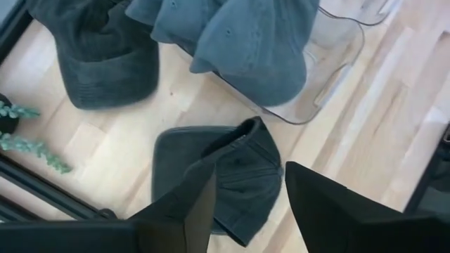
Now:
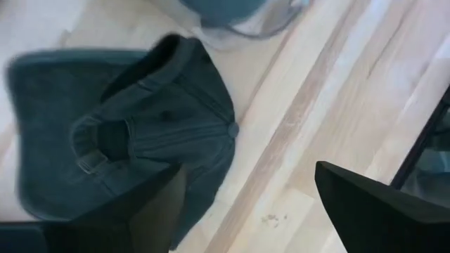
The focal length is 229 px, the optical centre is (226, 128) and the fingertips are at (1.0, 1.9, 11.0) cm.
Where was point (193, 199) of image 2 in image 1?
[251, 218]
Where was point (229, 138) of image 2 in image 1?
[278, 176]
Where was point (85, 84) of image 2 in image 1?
[198, 143]
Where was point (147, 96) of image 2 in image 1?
[231, 151]
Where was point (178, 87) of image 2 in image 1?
[246, 145]
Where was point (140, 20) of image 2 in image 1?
[224, 104]
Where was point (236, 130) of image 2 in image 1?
[282, 171]
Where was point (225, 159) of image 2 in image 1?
[275, 190]
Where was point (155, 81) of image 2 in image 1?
[239, 142]
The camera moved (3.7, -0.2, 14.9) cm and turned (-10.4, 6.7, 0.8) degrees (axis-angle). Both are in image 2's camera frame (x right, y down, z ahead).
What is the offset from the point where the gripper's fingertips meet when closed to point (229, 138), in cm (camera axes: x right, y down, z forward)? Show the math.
Match in image 1: (278, 176)
Lens distortion: small
With the camera's turn undone = (278, 176) rotated by (10.4, -6.7, -0.8) degrees = (250, 133)
Disparity in x = 250 - 229 = 21 px
Pixels from centre = 250 - 226 = 24 px
Depth = (focal length * move right - pixels from centre * move ahead) / disparity = (229 * 3.7 - 24 * 14.9) / 21 = (847.3 - 357.6) / 21 = 489.7 / 21 = 23.3 cm
Right of the camera = (x - centre x) * depth / focal length = (229 - 226) * 23.3 / 229 = 0.3 cm
Down from the camera = (y - centre y) * depth / focal length = (138 - 128) * 23.3 / 229 = 1.0 cm
Offset = (right, down, depth) - fingertips = (0.3, 1.0, 23.3) - (1.0, 1.9, 11.0) = (-0.7, -0.9, 12.3) cm
If I closed now, would that point be between the fingertips? no
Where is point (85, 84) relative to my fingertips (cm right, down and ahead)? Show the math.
Match in image 1: (198, 143)
Lens distortion: small
With the camera's turn undone = (198, 143) rotated by (10.4, -6.7, -0.8) degrees = (170, 102)
Disparity in x = 170 - 85 = 85 px
Pixels from centre = 170 - 226 = -56 px
Depth = (focal length * move right - pixels from centre * move ahead) / disparity = (229 * 3.7 - (-56) * 14.9) / 85 = (847.3 - (-834.4)) / 85 = 1681.7 / 85 = 19.8 cm
Right of the camera ~ -12.4 cm
Down from the camera ~ -3.9 cm
Offset = (right, down, depth) - fingertips = (-12.4, -3.9, 19.8) - (1.0, 1.9, 11.0) = (-13.4, -5.8, 8.8) cm
If I closed now, would that point be between the fingertips? no
